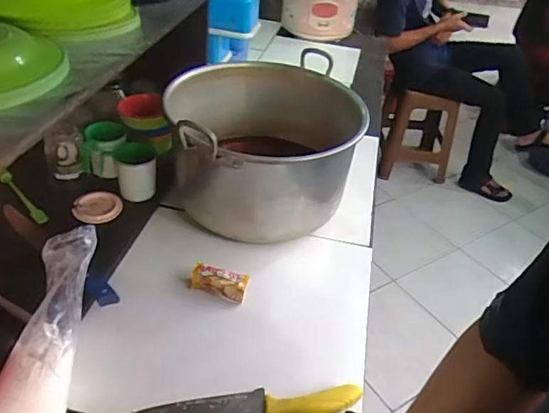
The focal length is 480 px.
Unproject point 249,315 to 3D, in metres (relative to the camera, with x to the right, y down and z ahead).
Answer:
(-0.038, 0.166, 0.733)

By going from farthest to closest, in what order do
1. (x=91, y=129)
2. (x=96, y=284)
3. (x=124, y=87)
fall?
(x=124, y=87) → (x=91, y=129) → (x=96, y=284)

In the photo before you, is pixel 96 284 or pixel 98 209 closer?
pixel 96 284

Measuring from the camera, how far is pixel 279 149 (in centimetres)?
107.6

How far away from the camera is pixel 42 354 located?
563 mm

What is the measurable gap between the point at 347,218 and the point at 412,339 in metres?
1.070

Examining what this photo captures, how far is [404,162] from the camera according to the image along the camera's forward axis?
2878 millimetres

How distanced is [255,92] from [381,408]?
1124 millimetres

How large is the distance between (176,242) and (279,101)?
1.205 ft

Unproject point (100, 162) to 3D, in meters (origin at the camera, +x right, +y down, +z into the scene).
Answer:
(-0.333, -0.084, 0.924)

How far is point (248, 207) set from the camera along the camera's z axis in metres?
0.787

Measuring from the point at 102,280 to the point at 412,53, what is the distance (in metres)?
1.874

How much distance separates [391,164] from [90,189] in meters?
2.192

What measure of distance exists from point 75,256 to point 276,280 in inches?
12.03

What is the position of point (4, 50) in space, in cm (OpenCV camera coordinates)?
(-31.4, -18.1, 56.2)

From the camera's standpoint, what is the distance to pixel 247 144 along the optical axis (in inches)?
41.11

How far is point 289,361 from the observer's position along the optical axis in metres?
0.722

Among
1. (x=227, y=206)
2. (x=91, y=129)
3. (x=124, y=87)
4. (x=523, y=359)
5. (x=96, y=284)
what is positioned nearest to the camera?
(x=523, y=359)

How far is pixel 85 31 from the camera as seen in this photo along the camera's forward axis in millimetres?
638

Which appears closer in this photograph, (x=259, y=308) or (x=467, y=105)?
(x=259, y=308)

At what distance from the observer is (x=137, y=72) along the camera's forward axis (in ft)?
3.332

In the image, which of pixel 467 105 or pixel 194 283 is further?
pixel 467 105

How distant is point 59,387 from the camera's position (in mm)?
560
